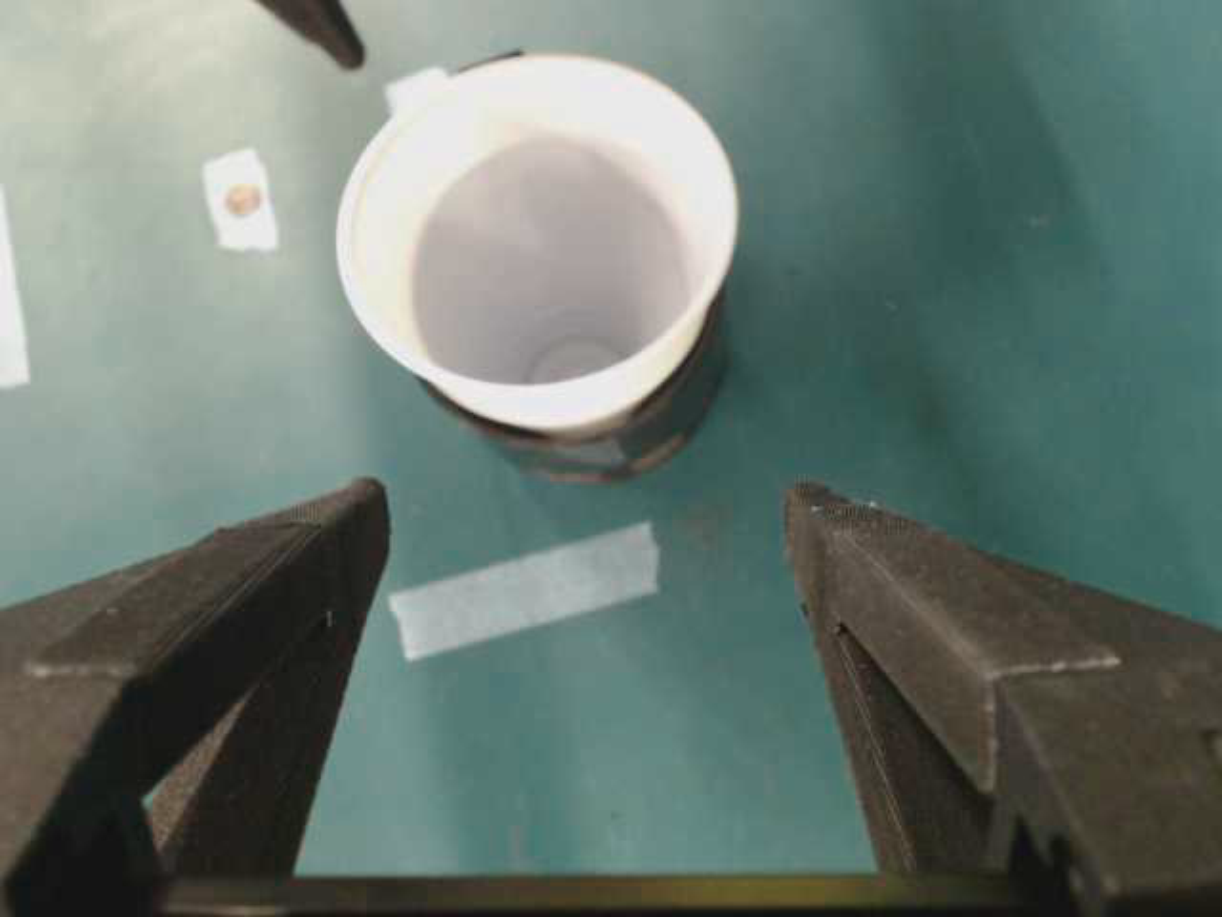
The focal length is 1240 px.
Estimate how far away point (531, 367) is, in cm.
31.5
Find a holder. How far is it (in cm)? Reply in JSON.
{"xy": [611, 436], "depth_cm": 26.3}
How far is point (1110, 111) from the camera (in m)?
0.321
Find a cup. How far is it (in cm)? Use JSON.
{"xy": [545, 228], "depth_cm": 28.9}
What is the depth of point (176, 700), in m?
0.096
